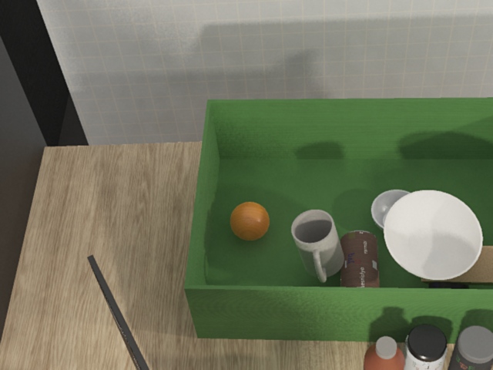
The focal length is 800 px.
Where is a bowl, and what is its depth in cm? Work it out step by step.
Position in the image: (433, 235)
Opposite edges: (384, 235), (481, 235)
Span in the image = 481 − 384 = 97 px
Physical span ≈ 15.6 cm
Distance from the camera = focal length × physical span / span in the image = 800 × 15.6 / 97 = 128.7 cm
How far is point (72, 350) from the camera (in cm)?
137.4
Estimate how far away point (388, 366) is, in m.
1.17
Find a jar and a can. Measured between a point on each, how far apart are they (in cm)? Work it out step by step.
Jar: at (425, 348), depth ≈ 120.9 cm
Can: at (360, 260), depth ≈ 136.0 cm
Difference across the image ≈ 14.3 cm
Depth difference = 136.0 − 120.9 = 15.1 cm
Total distance = √(difference across the image² + depth difference²) = √(14.3² + 15.1²) = 20.8 cm
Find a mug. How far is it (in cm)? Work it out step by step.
Position in the image: (322, 251)
Opposite edges: (307, 211), (328, 276)
Span in the image = √((328 − 307)² + (276 − 211)²) = 68 px
Physical span ≈ 11.7 cm
Distance from the camera = focal length × physical span / span in the image = 800 × 11.7 / 68 = 137.6 cm
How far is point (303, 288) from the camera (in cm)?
121.9
